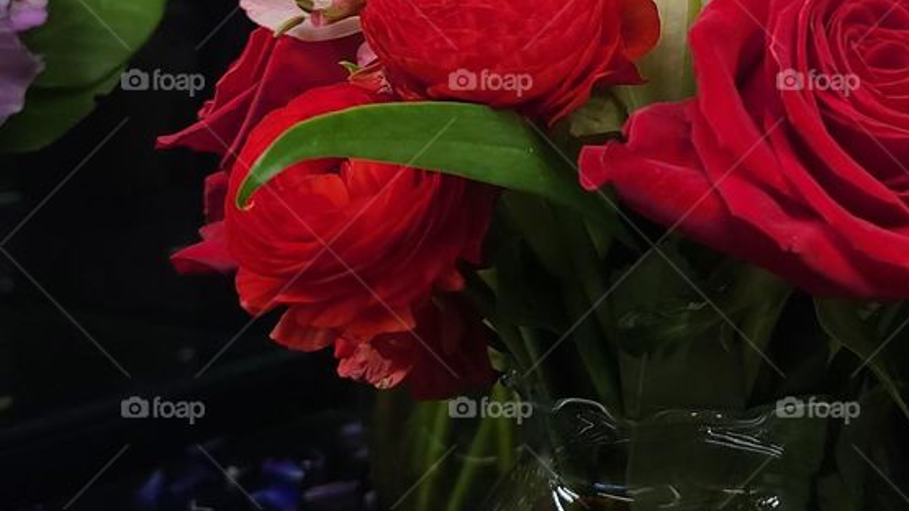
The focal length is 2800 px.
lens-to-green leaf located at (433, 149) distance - 512 millimetres.
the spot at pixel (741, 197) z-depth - 496 millimetres.
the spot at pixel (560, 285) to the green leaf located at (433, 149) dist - 76 millimetres.
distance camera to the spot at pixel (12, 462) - 862 millimetres.
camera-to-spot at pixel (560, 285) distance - 578 millimetres.
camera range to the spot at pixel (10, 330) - 890 millimetres.
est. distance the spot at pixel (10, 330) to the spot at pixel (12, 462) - 48 millimetres.
